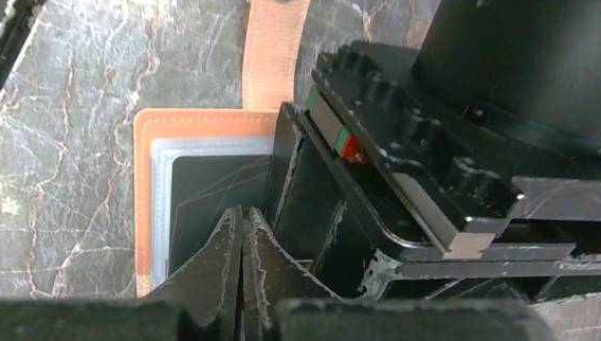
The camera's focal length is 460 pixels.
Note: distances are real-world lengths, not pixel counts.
How far do you reckon the point at x=67, y=269 is from the point at x=168, y=271?
Answer: 3.5 centimeters
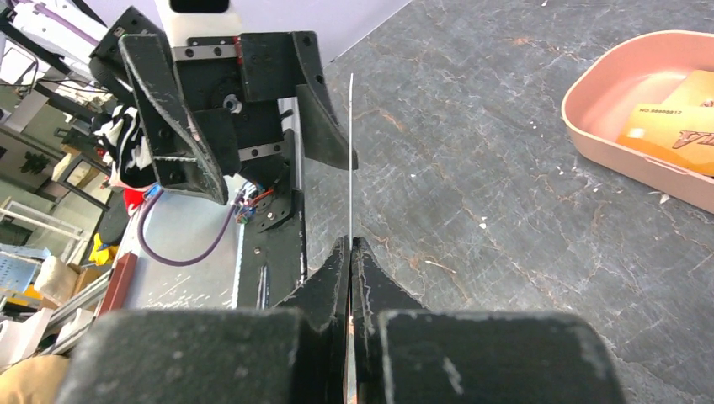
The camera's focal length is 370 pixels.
How far do you reckon the point at x=18, y=208 is from the point at x=119, y=382?
Answer: 549.1 centimeters
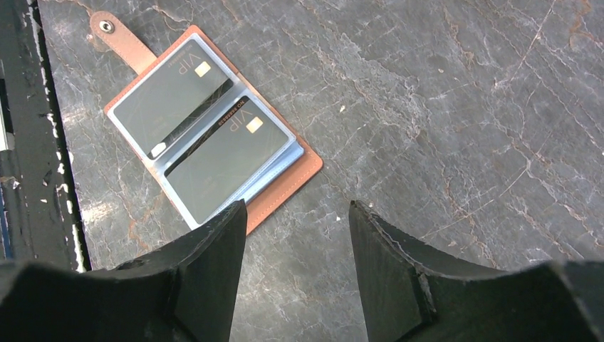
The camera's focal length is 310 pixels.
How far do you reckon the point at x=511, y=201 is from the point at x=198, y=47?
Answer: 24.8 centimeters
